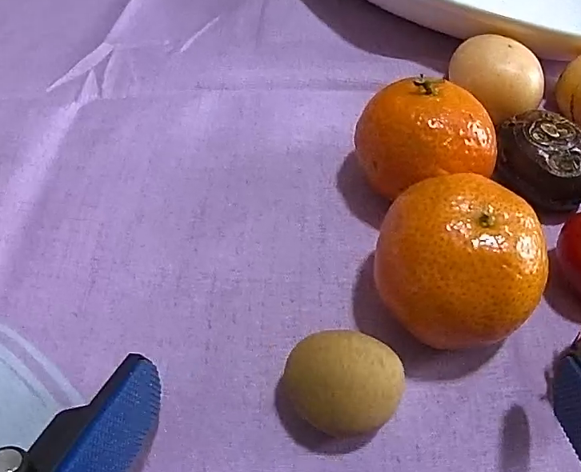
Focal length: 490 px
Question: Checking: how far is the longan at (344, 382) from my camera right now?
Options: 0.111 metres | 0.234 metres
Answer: 0.111 metres

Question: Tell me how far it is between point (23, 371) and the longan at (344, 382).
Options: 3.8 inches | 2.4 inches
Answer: 3.8 inches

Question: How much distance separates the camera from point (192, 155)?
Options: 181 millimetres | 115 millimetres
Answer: 181 millimetres

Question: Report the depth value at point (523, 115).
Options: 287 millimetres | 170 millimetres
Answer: 170 millimetres

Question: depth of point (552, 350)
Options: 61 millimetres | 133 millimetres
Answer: 133 millimetres

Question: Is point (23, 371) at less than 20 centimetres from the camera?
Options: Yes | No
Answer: Yes

